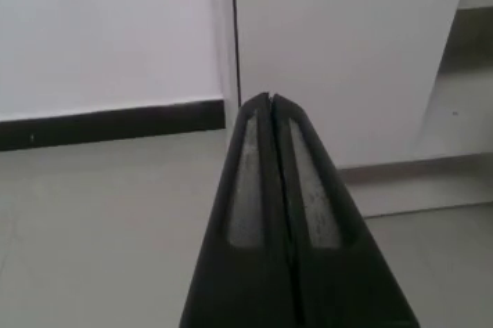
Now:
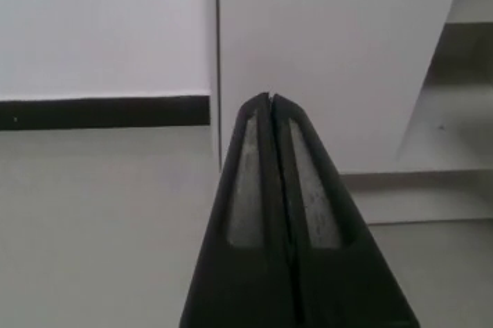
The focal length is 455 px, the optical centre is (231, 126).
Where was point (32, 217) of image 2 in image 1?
[58, 232]
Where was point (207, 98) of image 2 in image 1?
[221, 102]
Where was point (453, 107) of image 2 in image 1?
[465, 92]
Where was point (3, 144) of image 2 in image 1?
[22, 162]
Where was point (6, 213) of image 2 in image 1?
[31, 230]
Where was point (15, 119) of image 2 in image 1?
[33, 137]
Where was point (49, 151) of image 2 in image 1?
[68, 166]
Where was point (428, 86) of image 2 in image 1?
[442, 73]
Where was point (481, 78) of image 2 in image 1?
[490, 62]
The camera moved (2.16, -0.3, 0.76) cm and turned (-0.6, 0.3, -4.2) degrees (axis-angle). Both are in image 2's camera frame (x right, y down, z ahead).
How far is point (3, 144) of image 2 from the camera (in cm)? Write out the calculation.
Same point in image 1: (22, 162)
Lens distortion: small
With the camera's turn undone = (22, 162) rotated by (0.6, -0.3, 4.2) degrees = (17, 142)
Shift in x = 17 - 3 = 14 px
Pixels from centre = 17 - 231 = -214 px
Depth = (focal length * move right - pixels from centre * move ahead) / shift = (455 * 2.16 - (-214) * 0.76) / 14 = (982.8 - (-162.64)) / 14 = 1145.44 / 14 = 81.8 cm
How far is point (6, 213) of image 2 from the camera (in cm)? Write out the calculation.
Same point in image 1: (31, 230)
Lens distortion: small
With the camera's turn undone = (31, 230) rotated by (0.6, -0.3, 4.2) degrees = (22, 210)
Shift in x = 22 - 6 = 16 px
Pixels from centre = 22 - 231 = -209 px
Depth = (focal length * move right - pixels from centre * move ahead) / shift = (455 * 2.16 - (-209) * 0.76) / 16 = (982.8 - (-158.84)) / 16 = 1141.64 / 16 = 71.4 cm
